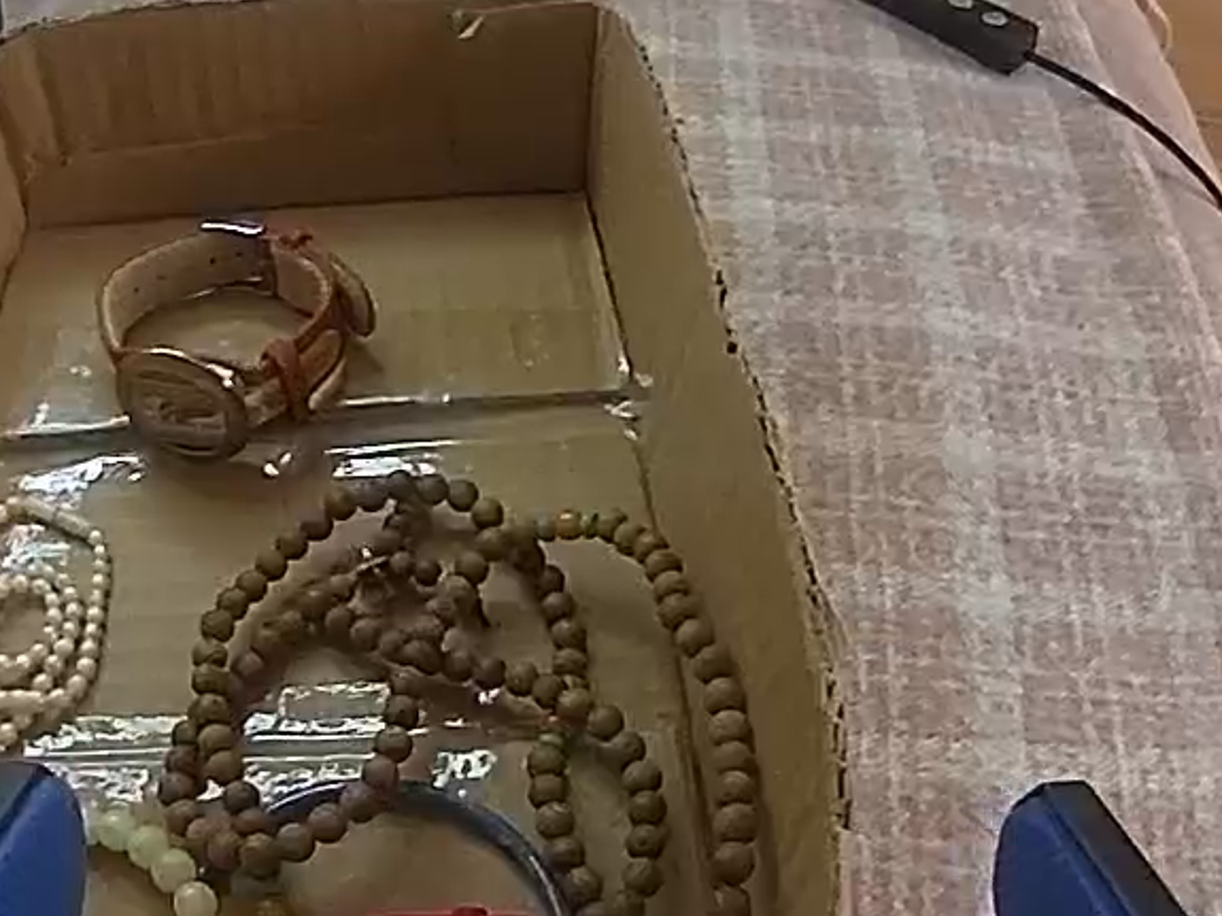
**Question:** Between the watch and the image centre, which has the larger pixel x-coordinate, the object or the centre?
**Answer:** The centre.

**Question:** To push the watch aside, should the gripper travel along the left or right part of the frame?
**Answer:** Left.

